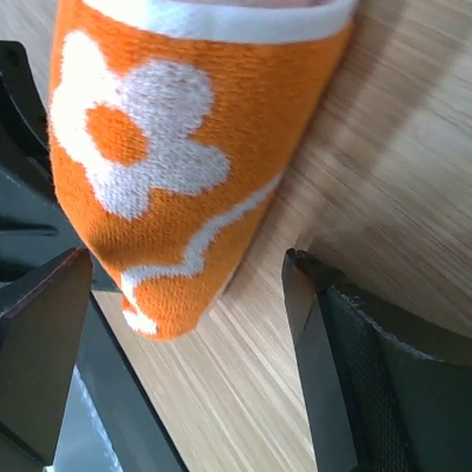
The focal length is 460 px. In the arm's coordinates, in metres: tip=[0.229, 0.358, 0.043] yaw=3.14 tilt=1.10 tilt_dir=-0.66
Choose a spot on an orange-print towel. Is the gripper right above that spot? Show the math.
Orange-print towel: at (195, 59)
Spot straight below the gripper: (184, 264)
Error right in the picture ≈ 0.036 m
Error up in the picture ≈ 0.063 m
Picture right, in the arm's axes = (cos(yaw), sin(yaw)) = (cos(3.14), sin(3.14)) = (-1.000, 0.002)
Picture up, in the arm's axes = (-sin(yaw), cos(yaw)) = (-0.002, -1.000)
Move = error right * picture right + error up * picture up = 0.036 * (-1.000, 0.002) + 0.063 * (-0.002, -1.000) = (-0.036, -0.063) m
Goal = tip + move = (0.229, 0.358) + (-0.036, -0.063) = (0.193, 0.295) m
Length of the move = sqrt((-0.036)^2 + (-0.063)^2) = 0.073 m
Lined up (within 0.02 m)? 0.073 >= 0.02, so no
